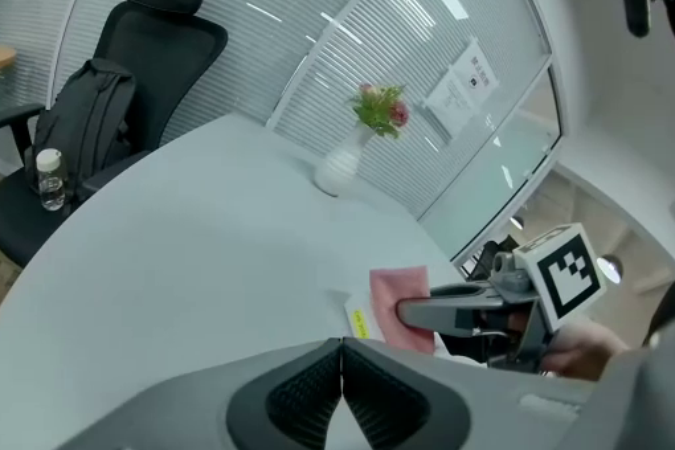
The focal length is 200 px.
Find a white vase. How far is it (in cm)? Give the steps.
Pixel: (338, 170)
Edge pixels: (331, 150), (358, 167)
Size in the image = sqrt((358 - 331)**2 + (167 - 150)**2) = 32 px
Actual size ~ 8.2 cm
Depth = focal length * actual size / size in the image = 200 * 8.2 / 32 = 51.2 cm
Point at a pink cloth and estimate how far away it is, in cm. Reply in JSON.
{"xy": [391, 285], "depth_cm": 21.1}
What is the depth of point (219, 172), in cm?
29.1
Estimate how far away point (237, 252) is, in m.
0.203
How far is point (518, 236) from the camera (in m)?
4.156
